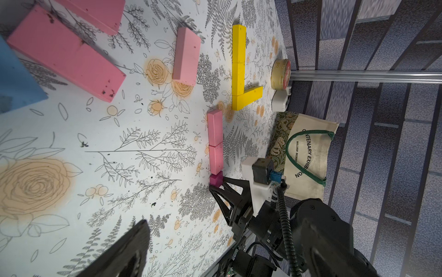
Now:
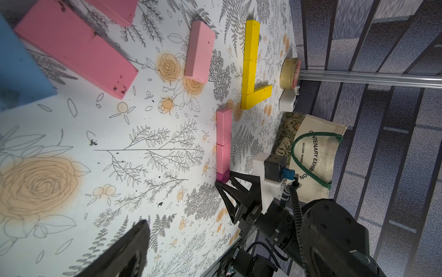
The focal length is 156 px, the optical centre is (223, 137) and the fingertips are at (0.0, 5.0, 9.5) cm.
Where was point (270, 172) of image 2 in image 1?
[259, 175]
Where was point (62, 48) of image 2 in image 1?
[51, 56]
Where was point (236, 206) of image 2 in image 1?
[230, 208]
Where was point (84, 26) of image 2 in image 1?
[72, 36]
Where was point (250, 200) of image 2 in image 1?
[242, 202]
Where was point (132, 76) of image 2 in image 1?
[119, 81]
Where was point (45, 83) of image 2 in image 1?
[37, 89]
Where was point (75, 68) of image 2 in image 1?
[65, 74]
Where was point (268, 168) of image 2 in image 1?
[257, 172]
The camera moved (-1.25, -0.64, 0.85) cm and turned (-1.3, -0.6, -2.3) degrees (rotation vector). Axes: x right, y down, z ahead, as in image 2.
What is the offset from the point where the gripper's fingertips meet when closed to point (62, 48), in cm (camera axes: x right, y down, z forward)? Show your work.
Match in image 1: (51, 56)
Lens distortion: small
With the camera's turn undone = (51, 56) rotated by (1.3, 0.6, 2.3) degrees = (56, 46)
Shift in x = 56 − 62 = -6 px, too small to triangulate
Depth by eye ≈ 9.7 cm
Right of the camera ≈ -10.1 cm
Down from the camera ≈ -5.2 cm
From the fingertips = (right, down, depth) − fingertips = (-10.1, -5.2, 9.7) − (0.0, 5.0, 9.5) = (-10.1, -10.2, 0.2) cm
Between the fingers? no
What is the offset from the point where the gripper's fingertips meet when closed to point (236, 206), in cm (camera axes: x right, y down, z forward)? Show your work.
Match in image 1: (230, 208)
Lens distortion: small
With the camera's turn undone = (230, 208) rotated by (1.3, 0.6, 2.3) degrees = (229, 204)
Shift in x = 229 − 236 = -7 px, too small to triangulate
Depth by eye ≈ 29.8 cm
Right of the camera ≈ 2.5 cm
Down from the camera ≈ 12.3 cm
From the fingertips = (right, down, depth) − fingertips = (2.5, 12.3, 29.8) − (0.0, 5.0, 9.5) = (2.5, 7.3, 20.3) cm
Between the fingers? no
